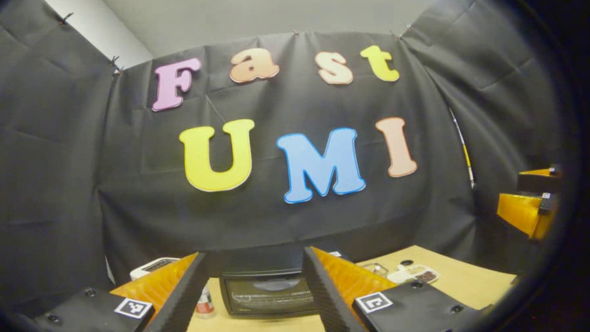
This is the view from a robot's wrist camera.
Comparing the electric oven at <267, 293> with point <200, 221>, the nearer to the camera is the electric oven at <267, 293>.
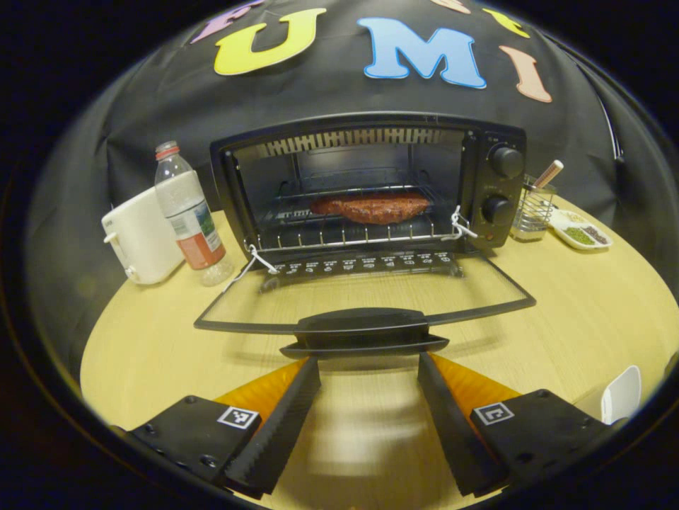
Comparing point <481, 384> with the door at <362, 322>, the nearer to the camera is point <481, 384>.
